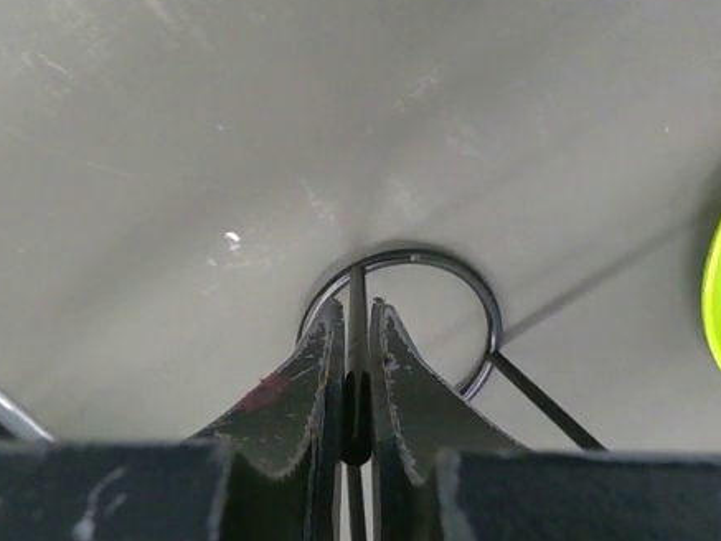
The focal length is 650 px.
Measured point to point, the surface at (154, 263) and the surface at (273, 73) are 8.4cm apart.
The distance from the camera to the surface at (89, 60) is 20.9cm.
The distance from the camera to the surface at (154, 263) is 24.3cm.
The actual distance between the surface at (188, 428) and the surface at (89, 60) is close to 15.1cm.
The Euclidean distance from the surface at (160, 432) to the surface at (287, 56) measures 16.5cm.
